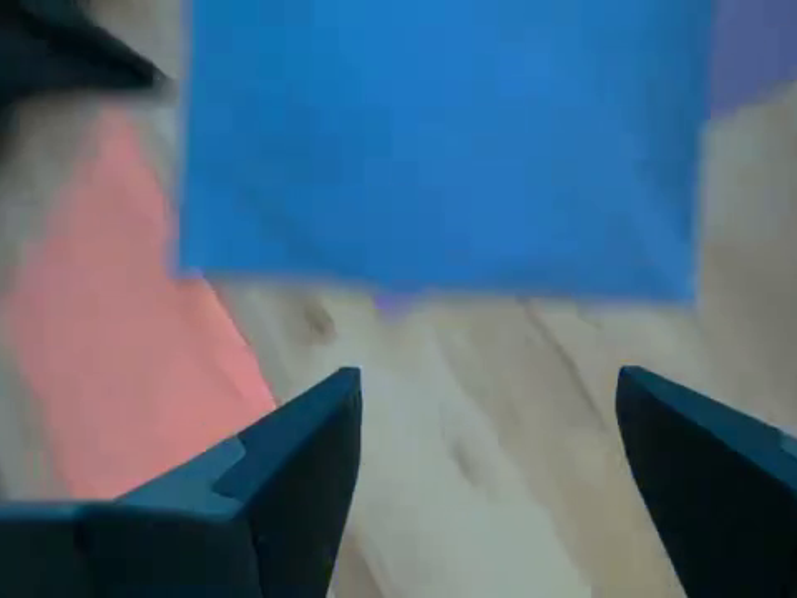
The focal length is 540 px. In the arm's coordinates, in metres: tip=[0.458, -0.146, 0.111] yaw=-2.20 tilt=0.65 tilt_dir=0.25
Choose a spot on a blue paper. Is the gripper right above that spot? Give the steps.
Blue paper: pixel (442, 143)
Going straight down, the gripper lands at: (622, 359)
Offset right in the image ≈ -0.077 m
Offset up in the image ≈ 0.095 m
Image right, in the arm's axes = (cos(yaw), sin(yaw)) = (cos(-2.20), sin(-2.20)) = (-0.589, -0.808)
Image up, in the arm's axes = (-sin(yaw), cos(yaw)) = (0.808, -0.589)
Move = offset right * image right + offset up * image up = -0.077 * (-0.589, -0.808) + 0.095 * (0.808, -0.589) = (0.122, 0.006) m
New position = tip + move = (0.458, -0.146) + (0.122, 0.006) = (0.580, -0.140) m
Length of the move = sqrt(0.122^2 + 0.006^2) = 0.122 m
Lined up (within 0.02 m)? 0.122 >= 0.02, so no
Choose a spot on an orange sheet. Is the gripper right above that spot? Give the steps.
Orange sheet: pixel (136, 364)
Going straight down, the gripper lands at: (622, 359)
Offset right in the image ≈ -0.313 m
Offset up in the image ≈ -0.015 m
Image right, in the arm's axes = (cos(yaw), sin(yaw)) = (cos(-2.20), sin(-2.20)) = (-0.589, -0.808)
Image up, in the arm's axes = (-sin(yaw), cos(yaw)) = (0.808, -0.589)
Move = offset right * image right + offset up * image up = -0.313 * (-0.589, -0.808) + (-0.015) * (0.808, -0.589) = (0.172, 0.262) m
New position = tip + move = (0.458, -0.146) + (0.172, 0.262) = (0.630, 0.116) m
Length of the move = sqrt(0.172^2 + 0.262^2) = 0.313 m
Lined up (within 0.02 m)? 0.313 >= 0.02, so no
